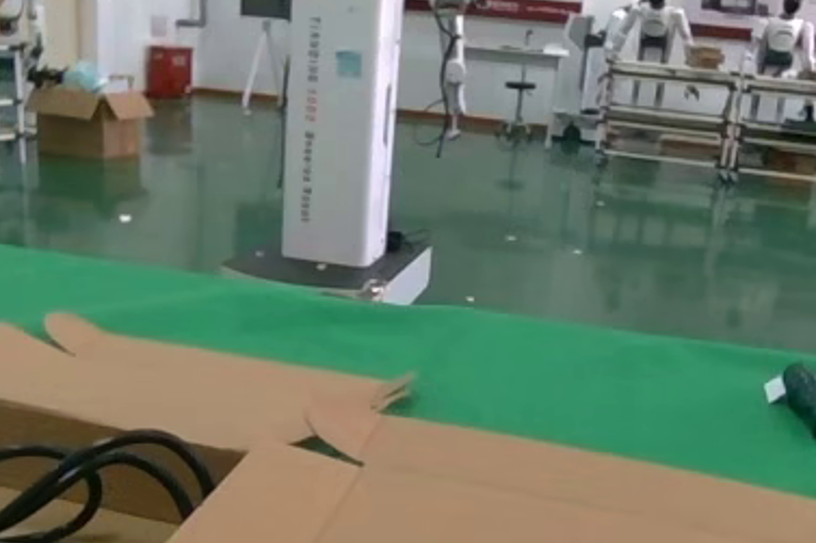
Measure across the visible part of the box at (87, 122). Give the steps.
Real span ≈ 62.3 cm
Opposite edges: (37, 122), (143, 122)
Apparent span = 143 - 37 = 106 px
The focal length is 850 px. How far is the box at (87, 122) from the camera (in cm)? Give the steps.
Depth = focal length × real span / apparent span = 850 × 62.3 / 106 = 499.6 cm
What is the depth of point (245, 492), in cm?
39.7
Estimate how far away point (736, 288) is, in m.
3.80
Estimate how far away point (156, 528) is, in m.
0.45
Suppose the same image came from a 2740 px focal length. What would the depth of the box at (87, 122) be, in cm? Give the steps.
Depth = focal length × real span / apparent span = 2740 × 62.3 / 106 = 1610.4 cm
